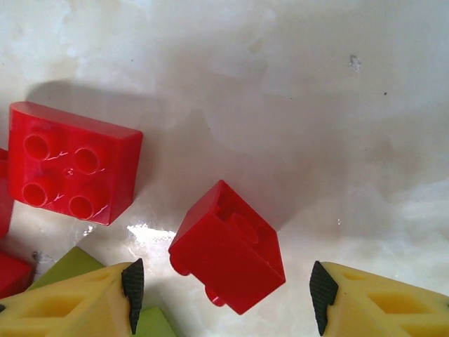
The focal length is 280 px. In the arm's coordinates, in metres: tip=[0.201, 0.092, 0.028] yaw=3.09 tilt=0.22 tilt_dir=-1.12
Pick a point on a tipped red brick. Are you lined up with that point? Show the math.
Tipped red brick: pixel (228, 256)
Where the gripper would land: (226, 275)
Error right in the picture ≈ 0.001 m
Error up in the picture ≈ 0.013 m
Picture right, in the arm's axes = (cos(yaw), sin(yaw)) = (cos(3.09), sin(3.09)) = (-0.999, 0.052)
Picture up, in the arm's axes = (-sin(yaw), cos(yaw)) = (-0.052, -0.999)
Move = error right × picture right + error up × picture up = 0.001 × (-0.999, 0.052) + 0.013 × (-0.052, -0.999) = (-0.002, -0.013) m
New position = tip + move = (0.201, 0.092) + (-0.002, -0.013) = (0.199, 0.079) m
Length of the move = √((-0.002)² + (-0.013)²) = 0.013 m
Lined up (within 0.02 m)? 0.013 < 0.02, so yes
